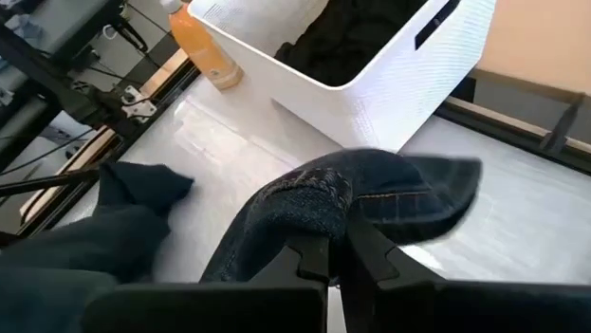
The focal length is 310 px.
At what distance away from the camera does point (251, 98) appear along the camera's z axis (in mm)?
680

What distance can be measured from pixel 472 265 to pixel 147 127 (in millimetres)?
742

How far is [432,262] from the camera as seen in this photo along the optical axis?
15.62 inches

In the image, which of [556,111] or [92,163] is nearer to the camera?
[556,111]

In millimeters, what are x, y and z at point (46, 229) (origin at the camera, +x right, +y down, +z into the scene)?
(-574, 145, 707)

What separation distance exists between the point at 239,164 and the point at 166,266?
22.5 centimetres

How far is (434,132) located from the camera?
0.484 meters

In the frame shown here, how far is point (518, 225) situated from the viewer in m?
0.382

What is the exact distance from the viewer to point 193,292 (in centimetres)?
3.4

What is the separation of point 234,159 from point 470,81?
43.7 cm

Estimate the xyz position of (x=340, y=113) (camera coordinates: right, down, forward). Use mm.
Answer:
(52, -61, 357)

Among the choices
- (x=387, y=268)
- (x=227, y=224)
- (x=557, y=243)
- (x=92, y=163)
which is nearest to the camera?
(x=387, y=268)

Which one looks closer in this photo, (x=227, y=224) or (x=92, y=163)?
(x=227, y=224)

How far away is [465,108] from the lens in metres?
0.474

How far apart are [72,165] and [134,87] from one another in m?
0.247

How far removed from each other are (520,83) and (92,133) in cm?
94.1

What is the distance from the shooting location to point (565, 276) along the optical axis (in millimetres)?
341

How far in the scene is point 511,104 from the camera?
447mm

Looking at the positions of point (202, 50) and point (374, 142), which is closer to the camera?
point (374, 142)

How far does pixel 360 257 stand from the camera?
69 mm

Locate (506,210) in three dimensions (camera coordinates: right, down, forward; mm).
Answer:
(274, 57, 395)

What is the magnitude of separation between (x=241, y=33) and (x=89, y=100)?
1.239 feet

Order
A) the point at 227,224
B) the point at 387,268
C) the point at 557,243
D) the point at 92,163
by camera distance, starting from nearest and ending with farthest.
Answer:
the point at 387,268 < the point at 557,243 < the point at 227,224 < the point at 92,163
